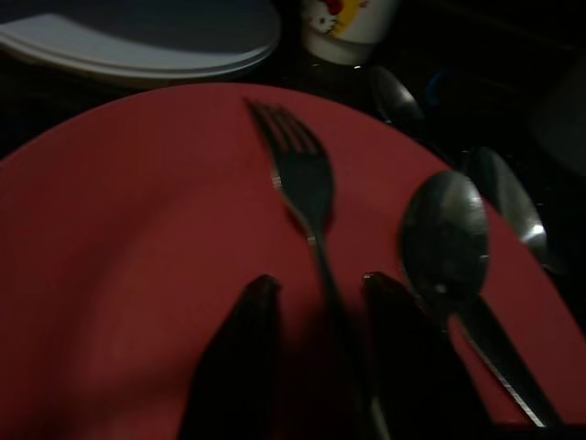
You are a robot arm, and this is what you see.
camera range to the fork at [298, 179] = 0.136 m
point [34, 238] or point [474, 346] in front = point [34, 238]
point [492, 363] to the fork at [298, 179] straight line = 0.101 m
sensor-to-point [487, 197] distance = 0.179 m
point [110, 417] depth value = 0.093 m
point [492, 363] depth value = 0.140 m
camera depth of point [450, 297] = 0.149 m
